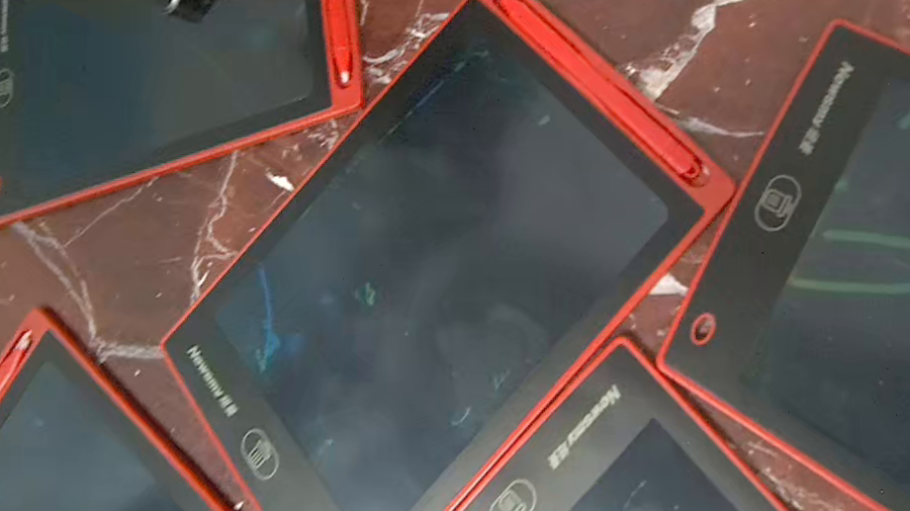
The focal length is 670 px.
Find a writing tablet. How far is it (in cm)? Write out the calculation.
Location: (513, 195)
Opposite edges: (247, 488), (619, 75)
Apparent size = sqrt((619 - 247)^2 + (488 - 75)^2) = 556 px
Actual size ≈ 22.3 cm
Depth = focal length * actual size / apparent size = 670 * 22.3 / 556 = 26.9 cm
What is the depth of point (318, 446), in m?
0.276
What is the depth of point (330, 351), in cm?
28.4
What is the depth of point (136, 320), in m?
0.315
